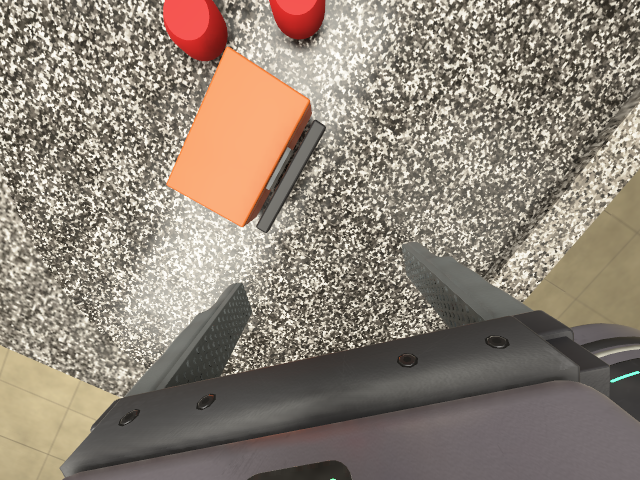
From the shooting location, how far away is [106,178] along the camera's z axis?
0.411 meters

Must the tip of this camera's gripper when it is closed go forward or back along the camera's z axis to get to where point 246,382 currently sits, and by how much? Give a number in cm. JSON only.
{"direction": "back", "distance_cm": 11.5}

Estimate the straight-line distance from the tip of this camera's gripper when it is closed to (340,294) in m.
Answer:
0.288

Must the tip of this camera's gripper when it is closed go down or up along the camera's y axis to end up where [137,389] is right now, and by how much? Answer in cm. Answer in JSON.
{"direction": "down", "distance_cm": 2.7}

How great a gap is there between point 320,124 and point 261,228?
0.441 feet

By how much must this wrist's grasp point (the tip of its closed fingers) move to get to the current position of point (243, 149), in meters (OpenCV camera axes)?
(-0.097, -0.138, 0.143)

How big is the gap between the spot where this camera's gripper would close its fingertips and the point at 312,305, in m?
0.297

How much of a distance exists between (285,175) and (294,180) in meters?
0.011

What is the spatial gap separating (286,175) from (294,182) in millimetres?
12

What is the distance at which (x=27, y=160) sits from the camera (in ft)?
1.327

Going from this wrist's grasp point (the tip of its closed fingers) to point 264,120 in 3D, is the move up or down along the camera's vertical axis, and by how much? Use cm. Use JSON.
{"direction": "up", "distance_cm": 17.0}

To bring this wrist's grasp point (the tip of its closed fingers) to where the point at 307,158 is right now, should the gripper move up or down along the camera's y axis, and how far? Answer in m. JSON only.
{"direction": "up", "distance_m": 0.118}

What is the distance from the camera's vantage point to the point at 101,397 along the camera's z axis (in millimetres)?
1695

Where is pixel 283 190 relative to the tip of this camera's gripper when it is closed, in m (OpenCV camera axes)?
(-0.045, -0.084, 0.121)

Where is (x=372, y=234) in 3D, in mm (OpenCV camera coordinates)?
(86, -9, 434)

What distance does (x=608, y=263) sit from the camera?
1464 mm

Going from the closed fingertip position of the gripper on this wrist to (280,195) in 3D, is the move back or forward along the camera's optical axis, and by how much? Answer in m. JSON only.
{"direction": "forward", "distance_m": 0.122}

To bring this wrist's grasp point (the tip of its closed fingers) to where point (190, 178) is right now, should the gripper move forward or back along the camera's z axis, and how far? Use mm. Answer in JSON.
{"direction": "forward", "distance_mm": 152}

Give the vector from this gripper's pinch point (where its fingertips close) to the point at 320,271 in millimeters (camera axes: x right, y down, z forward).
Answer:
(-2, 26, 267)

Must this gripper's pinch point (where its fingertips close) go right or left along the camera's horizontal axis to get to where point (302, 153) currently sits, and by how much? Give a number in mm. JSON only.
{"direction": "left", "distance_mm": 22}
